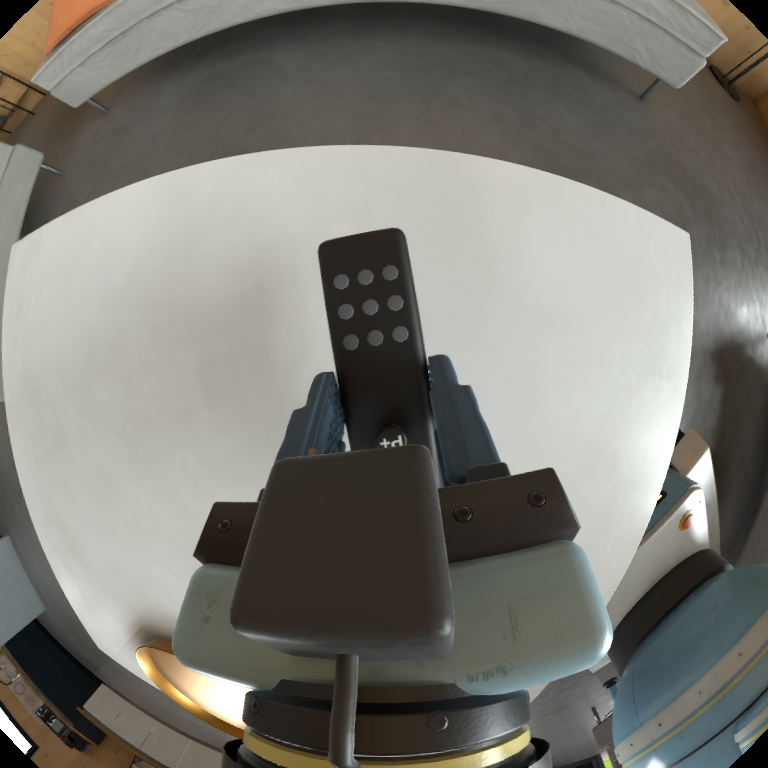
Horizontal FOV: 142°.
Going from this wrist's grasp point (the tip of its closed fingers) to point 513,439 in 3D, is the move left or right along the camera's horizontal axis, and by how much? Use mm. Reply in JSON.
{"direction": "right", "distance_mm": 96}

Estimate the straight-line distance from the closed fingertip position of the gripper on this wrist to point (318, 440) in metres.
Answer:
0.057

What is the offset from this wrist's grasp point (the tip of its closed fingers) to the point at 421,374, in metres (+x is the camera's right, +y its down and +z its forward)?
(0.018, -0.006, -0.010)

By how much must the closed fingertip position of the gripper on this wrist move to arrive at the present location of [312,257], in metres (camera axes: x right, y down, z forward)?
(-0.052, -0.093, 0.051)

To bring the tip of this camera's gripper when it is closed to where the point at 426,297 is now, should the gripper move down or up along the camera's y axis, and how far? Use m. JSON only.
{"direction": "up", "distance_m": 0.061}

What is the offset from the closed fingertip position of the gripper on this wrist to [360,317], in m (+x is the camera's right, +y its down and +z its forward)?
(-0.012, -0.033, -0.013)

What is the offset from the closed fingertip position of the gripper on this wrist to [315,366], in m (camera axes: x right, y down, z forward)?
(-0.050, -0.014, 0.061)

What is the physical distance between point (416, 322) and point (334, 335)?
40 mm

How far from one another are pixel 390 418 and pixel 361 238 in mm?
90

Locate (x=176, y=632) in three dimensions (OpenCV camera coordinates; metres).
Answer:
(-0.047, 0.056, 0.042)

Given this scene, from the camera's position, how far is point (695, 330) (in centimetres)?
50.7

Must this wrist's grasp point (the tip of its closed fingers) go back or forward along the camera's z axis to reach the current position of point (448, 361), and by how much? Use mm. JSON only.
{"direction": "back", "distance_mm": 18}

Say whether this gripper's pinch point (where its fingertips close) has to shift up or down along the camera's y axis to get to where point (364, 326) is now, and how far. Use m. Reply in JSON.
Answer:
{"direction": "up", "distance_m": 0.029}

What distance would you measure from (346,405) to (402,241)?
0.086 meters

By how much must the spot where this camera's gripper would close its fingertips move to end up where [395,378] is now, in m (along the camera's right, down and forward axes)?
(0.005, -0.004, -0.010)

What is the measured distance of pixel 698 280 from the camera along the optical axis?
48.7cm

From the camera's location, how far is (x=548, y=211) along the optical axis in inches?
7.54

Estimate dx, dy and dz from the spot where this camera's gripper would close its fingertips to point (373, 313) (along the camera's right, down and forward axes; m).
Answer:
(-0.005, -0.035, -0.014)

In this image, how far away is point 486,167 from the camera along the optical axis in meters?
0.191

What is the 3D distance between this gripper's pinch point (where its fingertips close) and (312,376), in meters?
0.082
